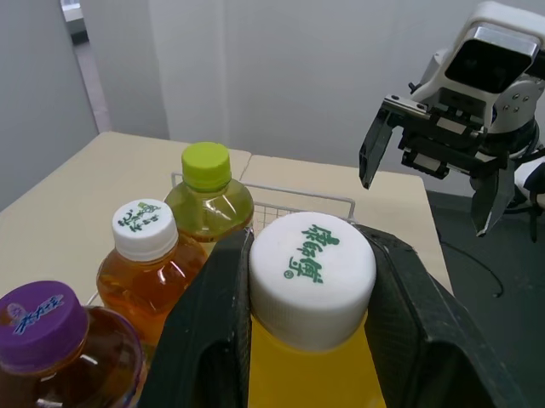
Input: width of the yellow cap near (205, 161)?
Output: 2.9 centimetres.
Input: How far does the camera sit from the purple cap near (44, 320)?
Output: 12.1 centimetres.
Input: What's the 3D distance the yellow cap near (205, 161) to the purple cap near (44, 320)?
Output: 11.7 centimetres.
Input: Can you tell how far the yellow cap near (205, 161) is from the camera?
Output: 20.6 centimetres.
